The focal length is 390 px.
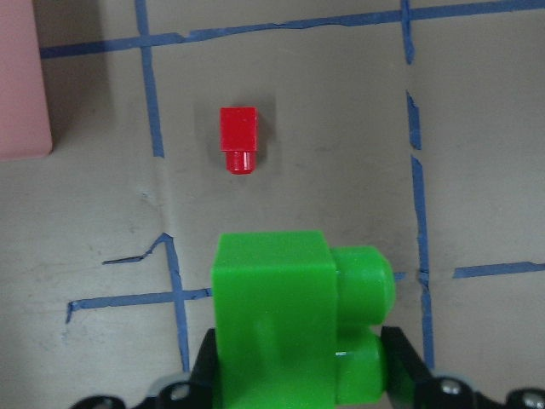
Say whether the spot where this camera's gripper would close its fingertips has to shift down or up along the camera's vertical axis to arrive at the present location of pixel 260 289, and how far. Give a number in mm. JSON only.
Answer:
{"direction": "up", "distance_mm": 34}

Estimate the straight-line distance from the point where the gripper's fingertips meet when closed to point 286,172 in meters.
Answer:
0.227

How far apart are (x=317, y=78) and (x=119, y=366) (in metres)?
0.341

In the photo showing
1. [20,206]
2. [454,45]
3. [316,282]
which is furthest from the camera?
[20,206]

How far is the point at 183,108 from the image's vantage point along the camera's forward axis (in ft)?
1.193

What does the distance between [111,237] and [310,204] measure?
194mm

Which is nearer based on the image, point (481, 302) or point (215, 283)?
point (215, 283)

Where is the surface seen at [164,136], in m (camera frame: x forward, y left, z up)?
(0.367, 0.105, 0.061)

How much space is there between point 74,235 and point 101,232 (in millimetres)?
27

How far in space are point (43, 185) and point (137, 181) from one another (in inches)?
3.57

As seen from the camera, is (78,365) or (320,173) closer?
(320,173)

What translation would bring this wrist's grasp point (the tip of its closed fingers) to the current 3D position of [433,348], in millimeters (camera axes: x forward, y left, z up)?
(225, -142, -83)

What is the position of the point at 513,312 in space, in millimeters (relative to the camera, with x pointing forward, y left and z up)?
(379, -228, -107)

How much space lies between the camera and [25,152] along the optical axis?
0.326 m

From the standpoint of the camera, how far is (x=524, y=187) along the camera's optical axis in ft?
1.199

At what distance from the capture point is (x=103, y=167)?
14.63 inches

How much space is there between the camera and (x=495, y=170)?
0.364 metres

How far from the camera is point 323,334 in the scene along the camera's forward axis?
0.120 m

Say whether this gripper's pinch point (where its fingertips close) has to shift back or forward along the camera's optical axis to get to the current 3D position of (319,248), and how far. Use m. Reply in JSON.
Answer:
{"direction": "back", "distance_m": 0.033}

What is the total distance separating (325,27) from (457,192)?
0.635ft

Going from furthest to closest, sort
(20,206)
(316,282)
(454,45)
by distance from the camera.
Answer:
(20,206), (454,45), (316,282)

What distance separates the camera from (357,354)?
13.0cm

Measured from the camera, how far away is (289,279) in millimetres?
115

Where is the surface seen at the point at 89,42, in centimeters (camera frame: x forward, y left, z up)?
(35.8, 17.1, 14.6)

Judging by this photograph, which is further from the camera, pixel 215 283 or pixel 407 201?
pixel 407 201

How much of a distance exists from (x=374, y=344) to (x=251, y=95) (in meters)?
0.276

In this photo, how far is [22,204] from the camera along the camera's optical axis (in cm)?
37.8
